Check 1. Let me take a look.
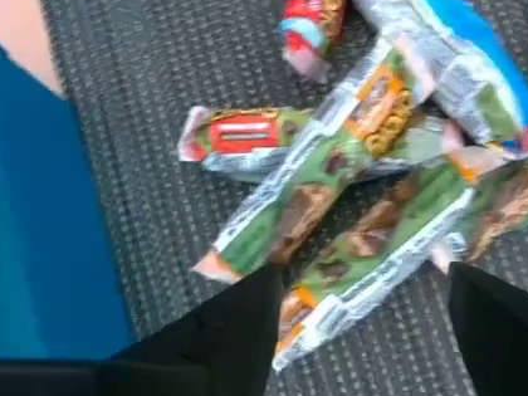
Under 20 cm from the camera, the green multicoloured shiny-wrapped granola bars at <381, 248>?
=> Yes
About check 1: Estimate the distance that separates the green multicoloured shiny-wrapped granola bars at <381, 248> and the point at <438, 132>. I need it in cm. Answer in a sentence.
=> The point at <438, 132> lies at a distance from the green multicoloured shiny-wrapped granola bars at <381, 248> of about 6.3 cm.
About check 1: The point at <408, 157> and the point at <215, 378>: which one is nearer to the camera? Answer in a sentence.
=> Between the point at <215, 378> and the point at <408, 157>, the nearer to the camera turns out to be the point at <215, 378>.
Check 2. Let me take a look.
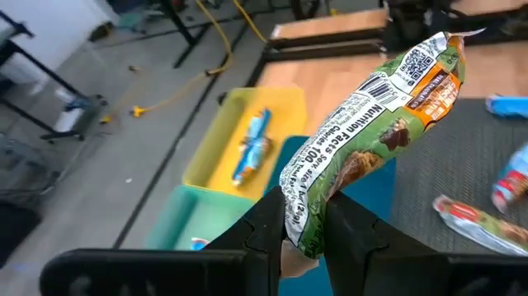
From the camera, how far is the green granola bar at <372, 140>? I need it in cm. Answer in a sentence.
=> The estimated depth of the green granola bar at <372, 140> from the camera is 9.3 cm.
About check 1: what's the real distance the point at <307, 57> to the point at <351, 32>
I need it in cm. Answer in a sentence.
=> The point at <351, 32> lies at a distance from the point at <307, 57> of about 3.9 cm.
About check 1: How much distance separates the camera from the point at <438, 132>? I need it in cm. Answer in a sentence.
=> The point at <438, 132> has a depth from the camera of 17.7 cm.
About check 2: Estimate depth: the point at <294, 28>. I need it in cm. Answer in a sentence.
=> Measured from the camera, the point at <294, 28> is 80.6 cm away.
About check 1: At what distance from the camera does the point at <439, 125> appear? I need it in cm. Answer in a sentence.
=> The estimated depth of the point at <439, 125> from the camera is 18.0 cm.
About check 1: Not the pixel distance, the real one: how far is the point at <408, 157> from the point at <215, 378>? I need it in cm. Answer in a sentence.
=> The point at <408, 157> and the point at <215, 378> are 14.0 cm apart.
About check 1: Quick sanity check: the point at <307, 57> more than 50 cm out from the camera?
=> No
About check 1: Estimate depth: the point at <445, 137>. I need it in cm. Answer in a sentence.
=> The camera sees the point at <445, 137> at a depth of 17.5 cm.
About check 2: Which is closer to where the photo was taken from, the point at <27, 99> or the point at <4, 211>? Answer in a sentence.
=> Comparing the point at <27, 99> and the point at <4, 211>, the smaller distance from the camera belongs to the point at <4, 211>.
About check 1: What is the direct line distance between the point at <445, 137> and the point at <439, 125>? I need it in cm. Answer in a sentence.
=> The segment joining the point at <445, 137> and the point at <439, 125> has a length of 0.8 cm.
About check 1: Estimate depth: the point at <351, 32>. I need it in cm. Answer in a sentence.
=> The image puts the point at <351, 32> at a depth of 21.2 cm.
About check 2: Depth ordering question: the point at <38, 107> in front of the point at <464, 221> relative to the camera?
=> No
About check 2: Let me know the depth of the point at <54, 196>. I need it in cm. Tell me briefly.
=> The depth of the point at <54, 196> is 239.0 cm.
